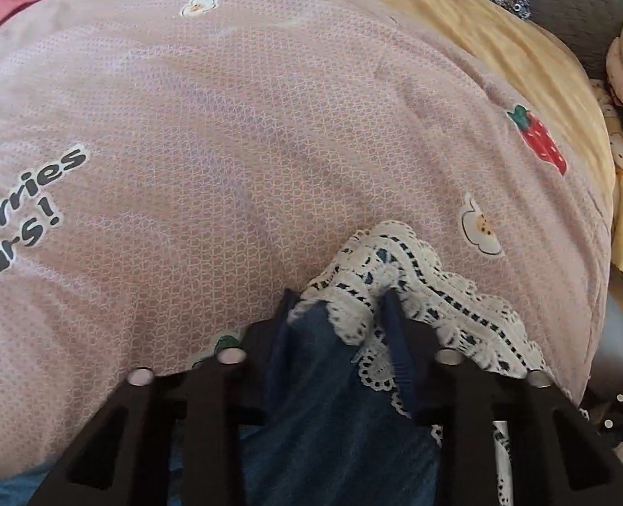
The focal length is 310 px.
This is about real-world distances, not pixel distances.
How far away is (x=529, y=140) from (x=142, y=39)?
1.028ft

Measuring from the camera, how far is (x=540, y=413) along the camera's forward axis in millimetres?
49

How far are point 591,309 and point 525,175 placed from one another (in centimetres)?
11.3

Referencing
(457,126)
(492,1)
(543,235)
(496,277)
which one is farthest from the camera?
(492,1)

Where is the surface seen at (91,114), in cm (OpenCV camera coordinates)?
(-13.9, -8.0, 13.9)

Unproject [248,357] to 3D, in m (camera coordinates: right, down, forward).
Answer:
(-0.018, 0.029, 0.080)

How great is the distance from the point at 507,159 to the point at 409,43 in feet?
0.431

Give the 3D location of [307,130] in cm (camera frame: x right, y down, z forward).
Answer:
(-0.3, -6.4, 15.4)

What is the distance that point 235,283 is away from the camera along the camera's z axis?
12.0cm

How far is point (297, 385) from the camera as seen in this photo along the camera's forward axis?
85 millimetres

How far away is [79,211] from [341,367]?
0.138 m

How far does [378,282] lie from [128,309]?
0.322ft

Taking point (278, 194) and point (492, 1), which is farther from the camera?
point (492, 1)

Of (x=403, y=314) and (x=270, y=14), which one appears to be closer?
(x=403, y=314)

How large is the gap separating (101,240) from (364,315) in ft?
0.385

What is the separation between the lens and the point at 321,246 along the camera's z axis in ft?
0.426

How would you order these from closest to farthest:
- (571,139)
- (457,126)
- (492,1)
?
1. (457,126)
2. (571,139)
3. (492,1)

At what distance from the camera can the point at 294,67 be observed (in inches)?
6.73

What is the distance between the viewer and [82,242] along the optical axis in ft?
0.377

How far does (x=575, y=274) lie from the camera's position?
0.494 ft

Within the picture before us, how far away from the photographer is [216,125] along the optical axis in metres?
0.147

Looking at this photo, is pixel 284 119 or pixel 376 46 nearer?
pixel 284 119

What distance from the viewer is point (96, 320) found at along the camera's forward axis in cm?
10.4
